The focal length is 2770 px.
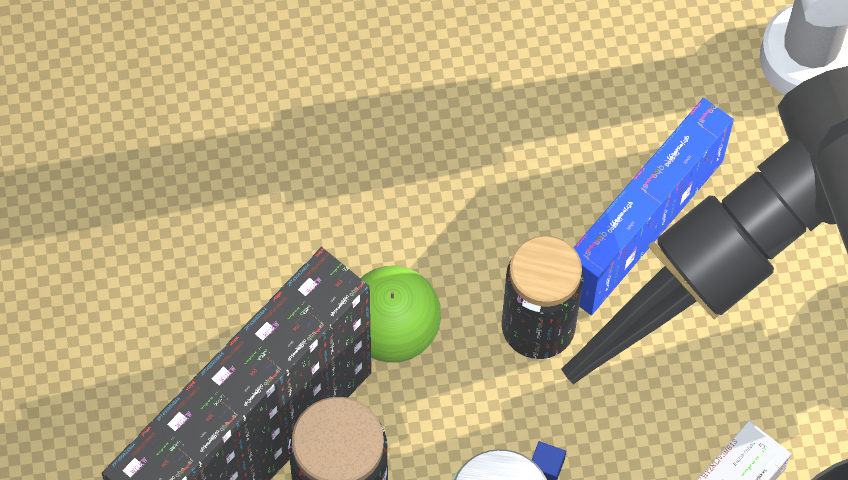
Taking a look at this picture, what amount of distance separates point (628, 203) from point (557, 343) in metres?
0.136

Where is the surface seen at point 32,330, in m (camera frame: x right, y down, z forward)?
(-0.345, 0.080, 2.442)

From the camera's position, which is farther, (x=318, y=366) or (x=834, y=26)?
(x=834, y=26)

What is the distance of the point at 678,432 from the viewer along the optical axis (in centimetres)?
241.0

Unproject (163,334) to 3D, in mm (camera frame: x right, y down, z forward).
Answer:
(-230, 83, 2442)

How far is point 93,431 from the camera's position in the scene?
240.5 cm

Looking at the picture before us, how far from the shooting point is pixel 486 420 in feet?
7.917

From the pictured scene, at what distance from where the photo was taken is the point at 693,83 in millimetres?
2545

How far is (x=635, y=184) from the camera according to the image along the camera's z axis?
2.405 metres

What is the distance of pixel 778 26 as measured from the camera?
2530 mm

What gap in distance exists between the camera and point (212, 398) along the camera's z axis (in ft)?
7.231

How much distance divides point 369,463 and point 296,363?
103mm

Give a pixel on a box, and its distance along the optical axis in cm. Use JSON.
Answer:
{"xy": [651, 201], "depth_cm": 239.9}

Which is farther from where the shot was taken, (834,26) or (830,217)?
(834,26)

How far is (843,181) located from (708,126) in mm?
308

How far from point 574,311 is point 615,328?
7.5 cm

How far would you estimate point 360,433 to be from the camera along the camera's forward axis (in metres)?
2.253
